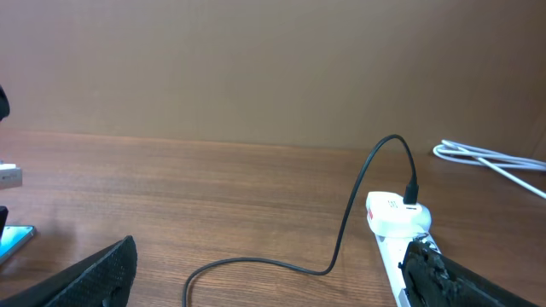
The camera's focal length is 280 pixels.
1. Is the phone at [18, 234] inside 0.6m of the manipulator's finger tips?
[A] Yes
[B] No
A
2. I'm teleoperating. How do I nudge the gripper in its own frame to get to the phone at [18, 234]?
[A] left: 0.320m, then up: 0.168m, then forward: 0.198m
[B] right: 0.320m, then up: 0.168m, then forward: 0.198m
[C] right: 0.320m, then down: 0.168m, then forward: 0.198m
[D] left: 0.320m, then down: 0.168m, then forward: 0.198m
D
